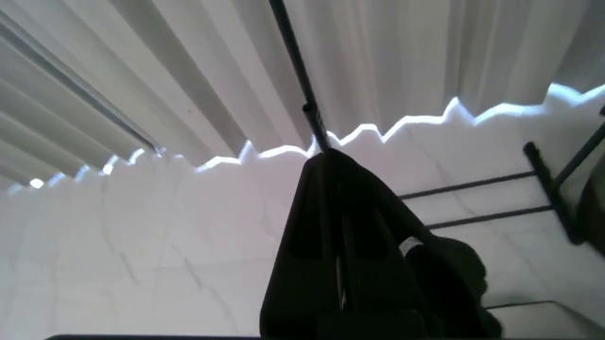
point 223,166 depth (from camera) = 1.6 m
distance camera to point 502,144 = 1.3 m
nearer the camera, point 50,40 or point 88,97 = Point 50,40
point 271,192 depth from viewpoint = 1.4 m
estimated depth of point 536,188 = 1.2 m
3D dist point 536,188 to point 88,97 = 1.8 m
